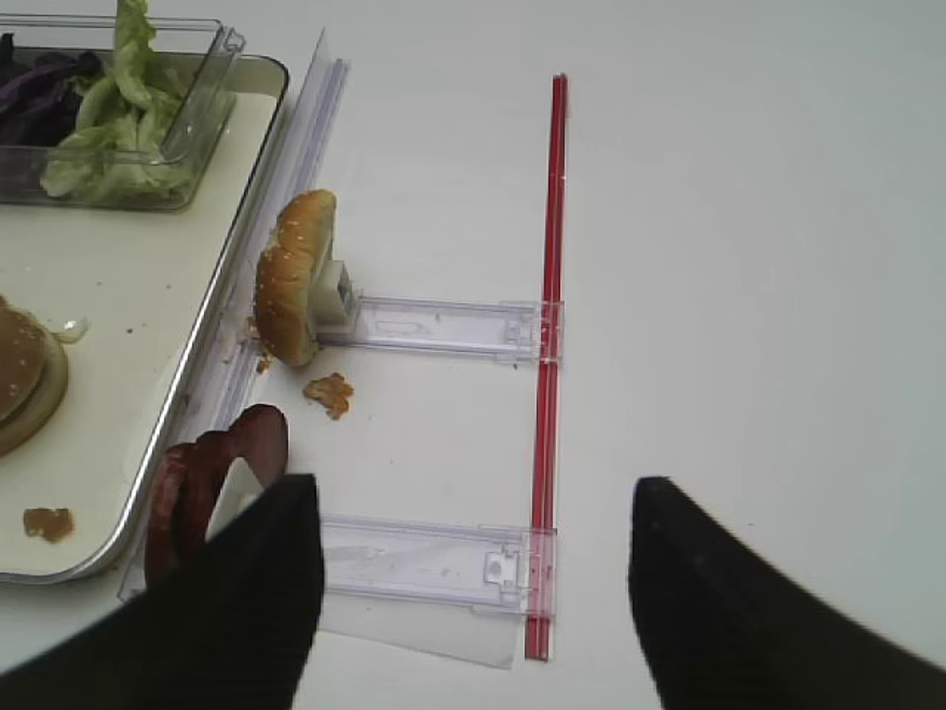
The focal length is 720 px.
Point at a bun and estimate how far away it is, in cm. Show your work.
Location: (300, 244)
Endpoints: (279, 360), (303, 194)
Size in pixels = sqrt((303 - 279)^2 + (360 - 194)^2) = 168 px
Real size: about 8.2 cm
Distance from the camera = focal length * real size / size in pixels = 720 * 8.2 / 168 = 35.1 cm
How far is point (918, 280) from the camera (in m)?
0.417
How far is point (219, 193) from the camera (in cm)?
46.2
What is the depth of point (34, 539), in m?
0.334
